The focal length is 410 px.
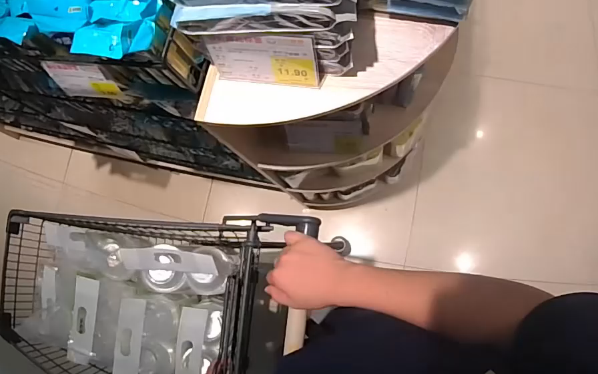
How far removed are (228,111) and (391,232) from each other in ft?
3.43

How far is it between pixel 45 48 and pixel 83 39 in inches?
6.48

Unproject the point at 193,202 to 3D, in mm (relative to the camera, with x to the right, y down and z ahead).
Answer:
(-411, 68, 1571)

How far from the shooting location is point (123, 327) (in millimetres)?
821

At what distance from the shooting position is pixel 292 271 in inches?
20.35

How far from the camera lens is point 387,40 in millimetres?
543

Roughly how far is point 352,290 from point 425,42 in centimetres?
34.8

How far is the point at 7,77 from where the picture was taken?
859mm

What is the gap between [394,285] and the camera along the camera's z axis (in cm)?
45.9

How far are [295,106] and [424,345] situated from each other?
34.9 cm

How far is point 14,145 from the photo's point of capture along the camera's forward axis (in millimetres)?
1816

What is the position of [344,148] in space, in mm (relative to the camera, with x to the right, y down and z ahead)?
(92, -77, 825)

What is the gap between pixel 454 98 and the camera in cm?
147.4

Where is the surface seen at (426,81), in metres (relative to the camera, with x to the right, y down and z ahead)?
(0.264, -0.213, 0.803)

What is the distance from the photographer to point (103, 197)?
167.7cm

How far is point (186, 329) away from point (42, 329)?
40.1cm

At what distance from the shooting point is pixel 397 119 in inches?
32.41
